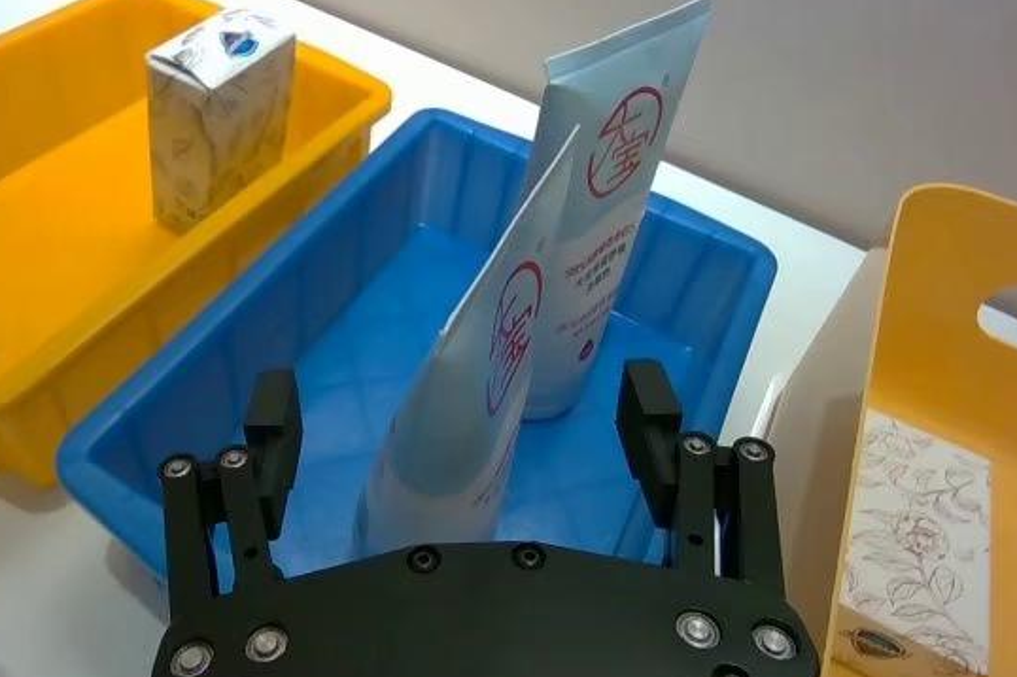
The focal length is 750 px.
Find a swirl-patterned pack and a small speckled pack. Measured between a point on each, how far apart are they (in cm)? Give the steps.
Swirl-patterned pack: at (913, 545), depth ≈ 27.3 cm
Small speckled pack: at (216, 116), depth ≈ 30.3 cm
Offset across the image ≈ 31.5 cm
Depth offset = 30.3 − 27.3 = 3.0 cm
Straight-line distance = √(offset across the image² + depth offset²) = √(31.5² + 3.0²) = 31.6 cm
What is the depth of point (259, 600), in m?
0.114
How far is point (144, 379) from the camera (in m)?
0.246
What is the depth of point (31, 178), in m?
0.384
